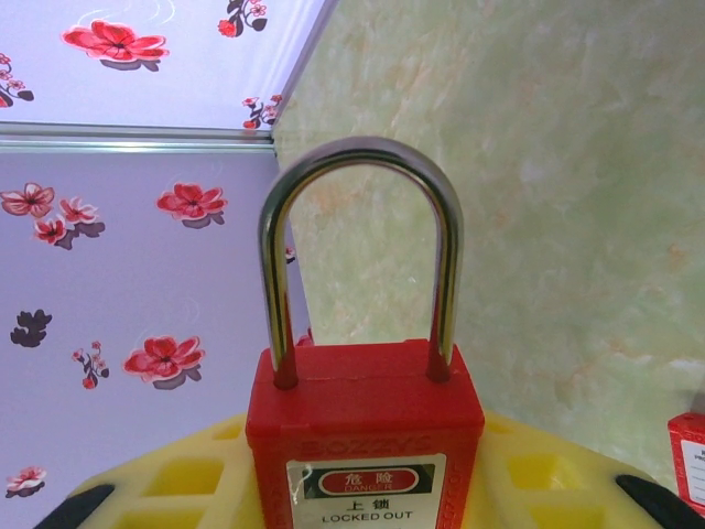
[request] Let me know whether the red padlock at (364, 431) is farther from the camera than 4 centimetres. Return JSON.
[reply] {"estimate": true}
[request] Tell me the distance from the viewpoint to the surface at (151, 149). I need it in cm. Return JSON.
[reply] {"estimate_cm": 75.3}
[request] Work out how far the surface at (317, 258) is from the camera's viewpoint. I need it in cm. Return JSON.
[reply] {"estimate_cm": 65.0}
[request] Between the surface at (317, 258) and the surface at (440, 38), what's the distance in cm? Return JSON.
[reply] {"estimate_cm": 36.4}
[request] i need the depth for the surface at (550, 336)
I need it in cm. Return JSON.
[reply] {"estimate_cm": 30.0}
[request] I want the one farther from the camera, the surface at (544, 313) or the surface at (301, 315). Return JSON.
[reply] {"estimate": "surface at (301, 315)"}
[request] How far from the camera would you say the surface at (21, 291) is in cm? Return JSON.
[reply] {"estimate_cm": 63.0}
